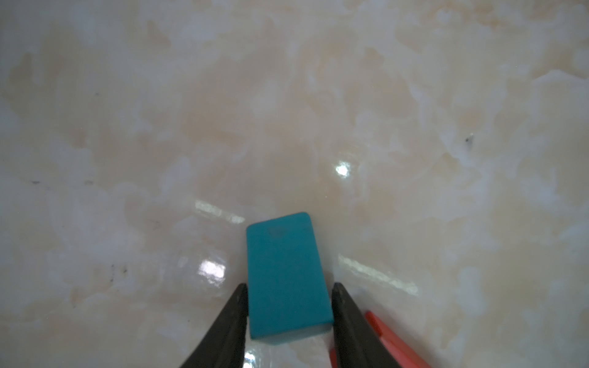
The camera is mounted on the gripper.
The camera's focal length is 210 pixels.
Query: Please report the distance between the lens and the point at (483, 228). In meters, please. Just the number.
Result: 0.100
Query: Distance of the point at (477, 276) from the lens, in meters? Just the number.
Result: 0.102
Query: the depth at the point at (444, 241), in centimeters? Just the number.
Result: 10.0
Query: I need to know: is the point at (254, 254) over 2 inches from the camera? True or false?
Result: true
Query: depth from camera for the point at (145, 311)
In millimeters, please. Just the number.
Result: 96
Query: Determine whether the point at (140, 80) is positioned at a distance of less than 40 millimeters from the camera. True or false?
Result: false
